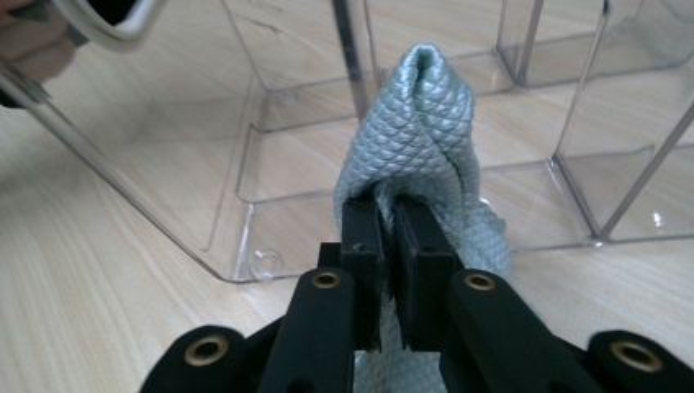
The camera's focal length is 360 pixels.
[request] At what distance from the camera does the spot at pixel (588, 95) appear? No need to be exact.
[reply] approximately 0.19 metres
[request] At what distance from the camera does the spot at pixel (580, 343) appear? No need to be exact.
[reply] approximately 0.13 metres
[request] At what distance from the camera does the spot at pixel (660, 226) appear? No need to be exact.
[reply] approximately 0.14 metres
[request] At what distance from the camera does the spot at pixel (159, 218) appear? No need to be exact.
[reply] approximately 0.20 metres
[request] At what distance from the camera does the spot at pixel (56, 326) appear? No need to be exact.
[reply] approximately 0.17 metres
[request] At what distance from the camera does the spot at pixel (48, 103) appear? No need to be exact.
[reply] approximately 0.31 metres
